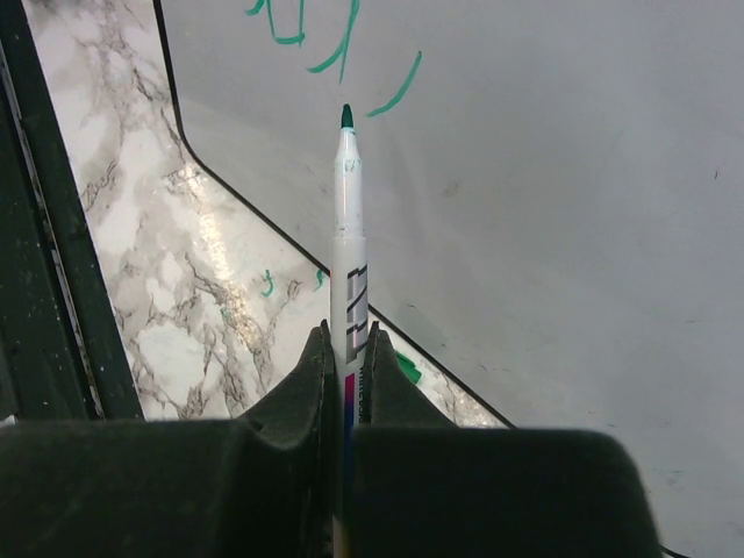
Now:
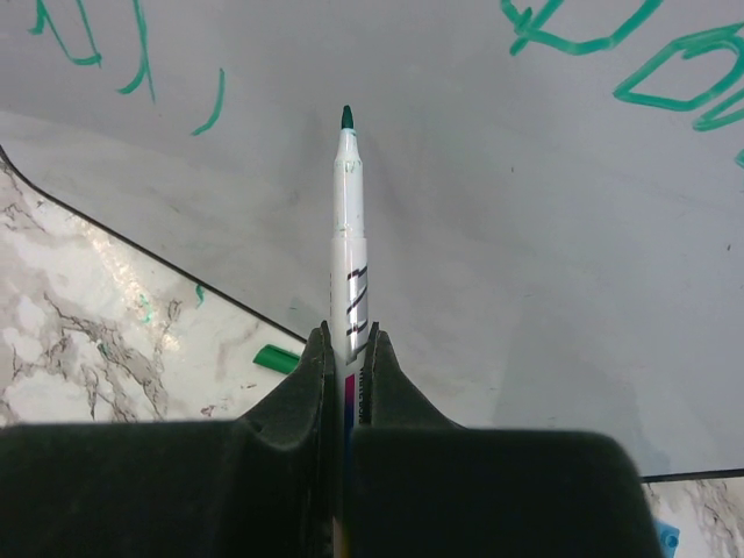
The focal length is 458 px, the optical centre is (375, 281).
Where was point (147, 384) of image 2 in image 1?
[257, 353]
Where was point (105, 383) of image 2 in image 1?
[221, 344]
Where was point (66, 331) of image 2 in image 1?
[197, 291]
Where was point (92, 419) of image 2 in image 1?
[202, 375]
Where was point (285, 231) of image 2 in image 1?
[427, 225]
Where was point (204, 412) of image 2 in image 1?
hidden
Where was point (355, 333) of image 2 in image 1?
moved
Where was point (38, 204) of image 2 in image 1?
[196, 173]
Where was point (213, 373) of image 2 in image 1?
hidden
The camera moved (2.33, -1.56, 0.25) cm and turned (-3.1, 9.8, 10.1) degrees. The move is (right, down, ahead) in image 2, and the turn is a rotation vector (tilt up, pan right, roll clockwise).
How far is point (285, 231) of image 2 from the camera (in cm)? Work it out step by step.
Match in image 1: (427, 225)
Lens distortion: small
With the camera's turn undone = (427, 225) rotated by (3.1, -9.8, -10.1) degrees = (336, 199)
Parallax in x = 336 - 285 = 51 px
Pixels from centre = 336 - 375 = -39 px
Depth = (focal length * move right - pixels from centre * move ahead) / parallax = (458 * 2.33 - (-39) * 0.25) / 51 = (1067.14 - (-9.75)) / 51 = 1076.89 / 51 = 21.1 cm
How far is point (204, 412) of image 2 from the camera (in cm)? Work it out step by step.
Match in image 1: hidden, so can't triangulate
Depth: about 29.1 cm
